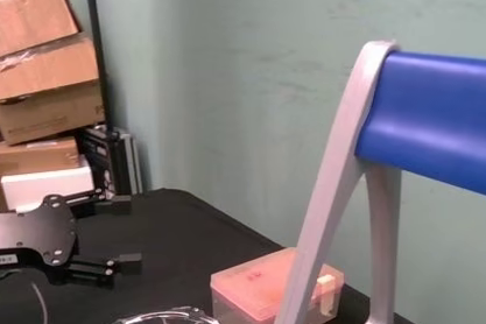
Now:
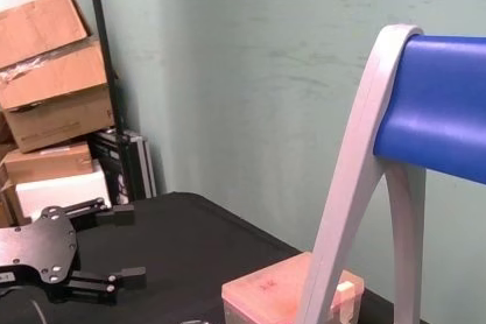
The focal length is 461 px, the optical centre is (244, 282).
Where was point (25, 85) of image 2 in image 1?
[13, 78]
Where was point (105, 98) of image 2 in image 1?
[94, 94]
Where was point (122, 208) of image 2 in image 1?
[120, 198]
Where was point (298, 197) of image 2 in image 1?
[283, 198]
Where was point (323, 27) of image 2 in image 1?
[311, 35]
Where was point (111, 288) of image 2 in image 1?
[109, 272]
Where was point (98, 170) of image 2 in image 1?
[85, 165]
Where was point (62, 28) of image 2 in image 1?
[52, 23]
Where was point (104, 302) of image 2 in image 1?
[102, 285]
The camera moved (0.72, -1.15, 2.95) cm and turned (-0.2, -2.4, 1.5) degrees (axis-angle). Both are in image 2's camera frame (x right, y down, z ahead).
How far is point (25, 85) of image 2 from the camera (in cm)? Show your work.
Match in image 1: (13, 78)
Lens distortion: small
Without the rotation = (13, 78) rotated by (0.2, 2.4, -1.5) degrees = (31, 86)
Shift in x = 31 - 25 = 6 px, too small to triangulate
Depth by eye ≈ 152.8 cm
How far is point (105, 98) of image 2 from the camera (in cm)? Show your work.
Match in image 1: (94, 94)
Lens distortion: small
Without the rotation = (94, 94) rotated by (0.2, 2.4, -1.5) degrees = (110, 98)
Shift in x = 110 - 105 = 5 px, too small to triangulate
Depth by eye ≈ 166.2 cm
